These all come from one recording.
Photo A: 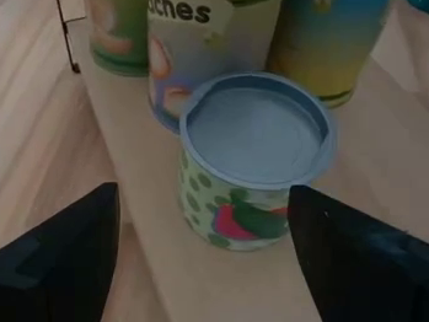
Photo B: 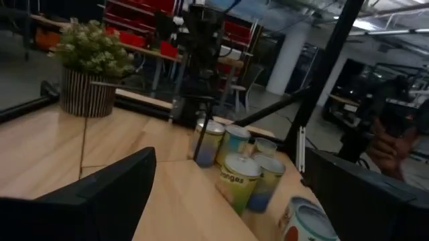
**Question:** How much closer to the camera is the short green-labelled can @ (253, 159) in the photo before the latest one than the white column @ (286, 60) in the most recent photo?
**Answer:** 180.4 inches

